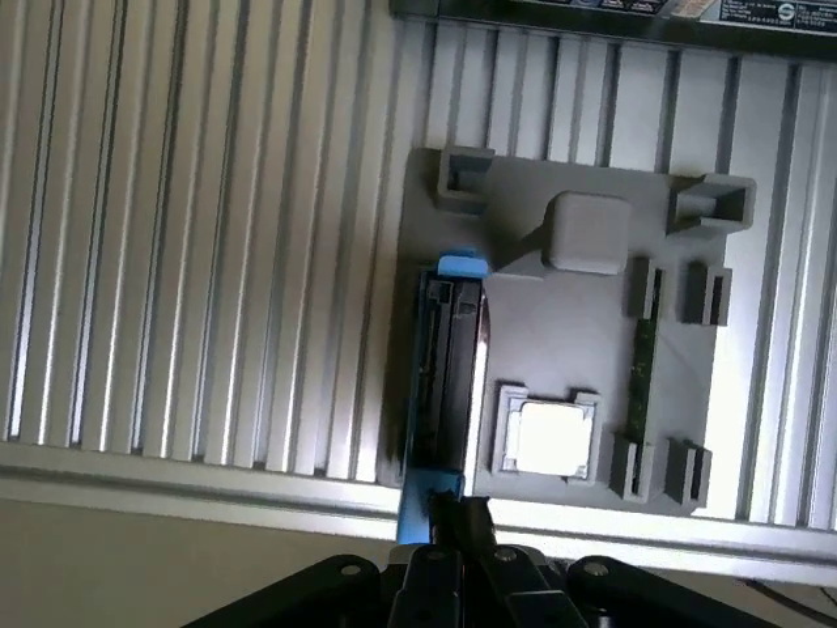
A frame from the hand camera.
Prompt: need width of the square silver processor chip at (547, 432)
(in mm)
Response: 51 mm

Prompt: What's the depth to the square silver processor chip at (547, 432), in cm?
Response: 31.1 cm

